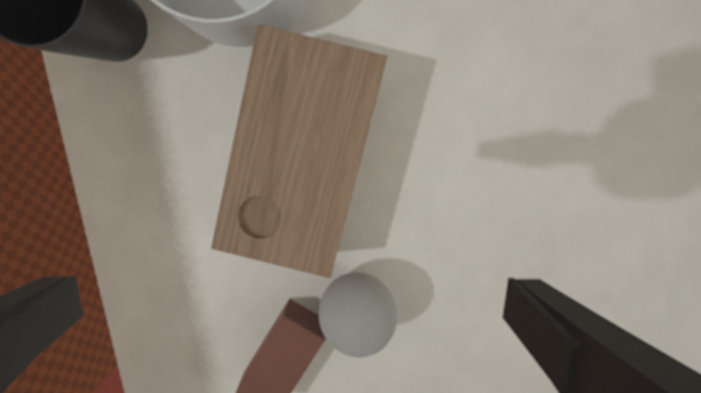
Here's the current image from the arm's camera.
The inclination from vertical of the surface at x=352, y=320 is 68 deg.
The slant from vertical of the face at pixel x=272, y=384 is 90 deg.
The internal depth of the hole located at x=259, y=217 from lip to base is 0.4cm.
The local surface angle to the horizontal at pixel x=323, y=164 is 0 deg.
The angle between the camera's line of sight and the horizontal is 80 deg.
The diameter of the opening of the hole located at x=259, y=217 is 3.3cm.
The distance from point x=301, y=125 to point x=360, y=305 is 14.1cm.
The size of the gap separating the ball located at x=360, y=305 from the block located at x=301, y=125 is 1.3cm.
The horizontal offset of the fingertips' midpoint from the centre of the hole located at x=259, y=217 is 5.1cm.
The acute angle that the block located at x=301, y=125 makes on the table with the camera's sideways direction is 76 deg.
